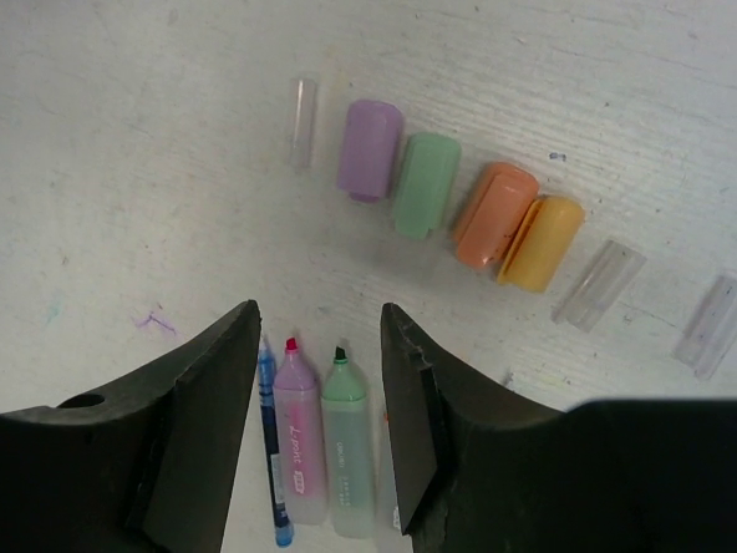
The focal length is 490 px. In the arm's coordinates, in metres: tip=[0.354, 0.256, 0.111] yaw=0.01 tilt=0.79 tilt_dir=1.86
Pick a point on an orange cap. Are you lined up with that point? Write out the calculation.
Orange cap: pixel (506, 191)
Spot straight below the gripper: (377, 270)
Error right in the image: about 0.057 m
Error up in the image: about 0.038 m
Image right, in the arm's axes = (cos(yaw), sin(yaw)) = (cos(0.01), sin(0.01)) = (1.000, 0.010)
Image up, in the arm's axes = (-sin(yaw), cos(yaw)) = (-0.010, 1.000)
Move = error right * image right + error up * image up = 0.057 * (1.000, 0.010) + 0.038 * (-0.010, 1.000) = (0.057, 0.039) m
New position = tip + move = (0.354, 0.256) + (0.057, 0.039) = (0.411, 0.295) m
Length of the move = sqrt(0.057^2 + 0.039^2) = 0.069 m
Lined up (within 0.02 m)? 0.069 >= 0.02, so no
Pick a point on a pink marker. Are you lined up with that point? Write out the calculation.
Pink marker: pixel (298, 410)
Spot straight below the gripper: (377, 270)
Error right in the image: about -0.038 m
Error up in the image: about -0.073 m
Image right, in the arm's axes = (cos(yaw), sin(yaw)) = (cos(0.01), sin(0.01)) = (1.000, 0.010)
Image up, in the arm's axes = (-sin(yaw), cos(yaw)) = (-0.010, 1.000)
Move = error right * image right + error up * image up = -0.038 * (1.000, 0.010) + (-0.073) * (-0.010, 1.000) = (-0.037, -0.073) m
New position = tip + move = (0.354, 0.256) + (-0.037, -0.073) = (0.317, 0.183) m
Length of the move = sqrt((-0.037)^2 + (-0.073)^2) = 0.082 m
Lined up (within 0.02 m)? 0.082 >= 0.02, so no
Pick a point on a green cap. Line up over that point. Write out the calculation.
Green cap: pixel (431, 153)
Spot straight below the gripper: (377, 270)
Error right in the image: about 0.027 m
Error up in the image: about 0.054 m
Image right, in the arm's axes = (cos(yaw), sin(yaw)) = (cos(0.01), sin(0.01)) = (1.000, 0.010)
Image up, in the arm's axes = (-sin(yaw), cos(yaw)) = (-0.010, 1.000)
Move = error right * image right + error up * image up = 0.027 * (1.000, 0.010) + 0.054 * (-0.010, 1.000) = (0.026, 0.054) m
New position = tip + move = (0.354, 0.256) + (0.026, 0.054) = (0.380, 0.310) m
Length of the move = sqrt(0.026^2 + 0.054^2) = 0.060 m
Lined up to begin with (within 0.02 m)? 0.060 >= 0.02, so no
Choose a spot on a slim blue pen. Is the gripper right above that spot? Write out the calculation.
Slim blue pen: pixel (284, 531)
Spot straight below the gripper: (377, 270)
Error right in the image: about -0.050 m
Error up in the image: about -0.151 m
Image right, in the arm's axes = (cos(yaw), sin(yaw)) = (cos(0.01), sin(0.01)) = (1.000, 0.010)
Image up, in the arm's axes = (-sin(yaw), cos(yaw)) = (-0.010, 1.000)
Move = error right * image right + error up * image up = -0.050 * (1.000, 0.010) + (-0.151) * (-0.010, 1.000) = (-0.048, -0.151) m
New position = tip + move = (0.354, 0.256) + (-0.048, -0.151) = (0.306, 0.105) m
Length of the move = sqrt((-0.048)^2 + (-0.151)^2) = 0.158 m
Lined up (within 0.02 m)? 0.158 >= 0.02, so no
